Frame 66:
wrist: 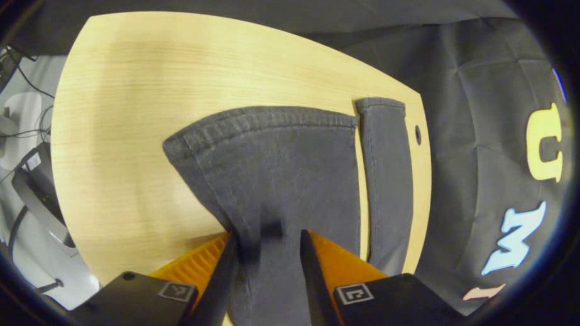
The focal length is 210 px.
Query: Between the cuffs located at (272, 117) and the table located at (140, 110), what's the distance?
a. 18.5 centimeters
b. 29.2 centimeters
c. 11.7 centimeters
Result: c. 11.7 centimeters
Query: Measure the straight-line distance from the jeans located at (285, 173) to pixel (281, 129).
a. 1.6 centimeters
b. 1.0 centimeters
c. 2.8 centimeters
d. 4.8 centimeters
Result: d. 4.8 centimeters
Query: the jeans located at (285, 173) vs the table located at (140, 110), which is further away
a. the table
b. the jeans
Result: b. the jeans
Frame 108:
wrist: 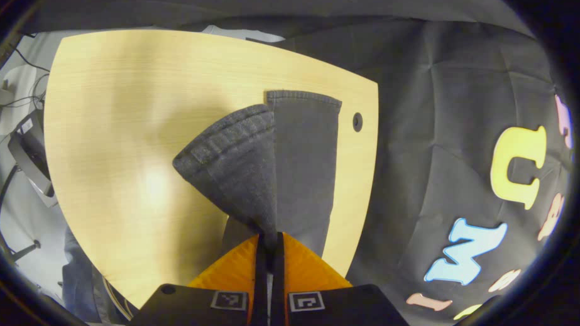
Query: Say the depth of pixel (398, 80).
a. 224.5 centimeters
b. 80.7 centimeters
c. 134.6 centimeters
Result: b. 80.7 centimeters
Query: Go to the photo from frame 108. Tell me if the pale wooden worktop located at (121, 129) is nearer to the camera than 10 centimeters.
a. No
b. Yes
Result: a. No
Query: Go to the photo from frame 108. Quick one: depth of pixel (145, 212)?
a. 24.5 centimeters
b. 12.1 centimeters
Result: a. 24.5 centimeters
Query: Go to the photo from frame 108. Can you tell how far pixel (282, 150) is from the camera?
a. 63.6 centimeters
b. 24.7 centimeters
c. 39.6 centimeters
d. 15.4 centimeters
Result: c. 39.6 centimeters
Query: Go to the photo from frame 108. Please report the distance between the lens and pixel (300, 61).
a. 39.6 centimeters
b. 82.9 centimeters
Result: a. 39.6 centimeters
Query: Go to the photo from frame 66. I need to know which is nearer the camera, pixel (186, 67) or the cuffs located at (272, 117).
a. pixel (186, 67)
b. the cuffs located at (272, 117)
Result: a. pixel (186, 67)
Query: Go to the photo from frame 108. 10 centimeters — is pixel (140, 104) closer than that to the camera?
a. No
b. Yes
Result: a. No
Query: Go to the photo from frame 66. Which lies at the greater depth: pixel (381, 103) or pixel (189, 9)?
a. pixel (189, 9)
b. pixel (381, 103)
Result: a. pixel (189, 9)
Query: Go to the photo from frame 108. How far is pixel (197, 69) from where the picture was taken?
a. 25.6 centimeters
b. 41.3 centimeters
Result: a. 25.6 centimeters
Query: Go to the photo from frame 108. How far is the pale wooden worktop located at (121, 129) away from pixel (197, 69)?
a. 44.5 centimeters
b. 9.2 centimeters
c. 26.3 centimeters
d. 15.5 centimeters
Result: d. 15.5 centimeters
